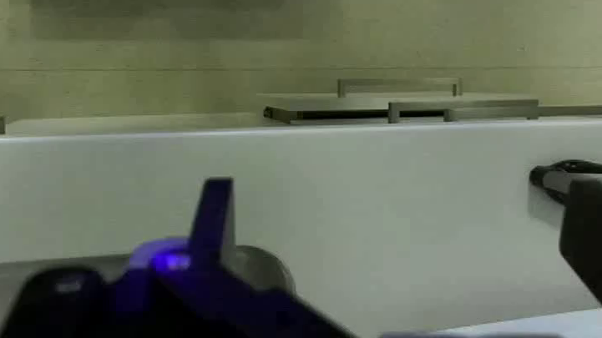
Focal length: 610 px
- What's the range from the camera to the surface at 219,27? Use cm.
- 140.7 cm
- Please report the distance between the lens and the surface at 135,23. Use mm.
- 1348 mm
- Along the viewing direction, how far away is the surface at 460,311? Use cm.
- 62.4 cm
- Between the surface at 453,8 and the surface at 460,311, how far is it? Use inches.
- 44.8 in
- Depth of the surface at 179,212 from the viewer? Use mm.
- 550 mm
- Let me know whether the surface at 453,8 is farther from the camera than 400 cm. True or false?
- false
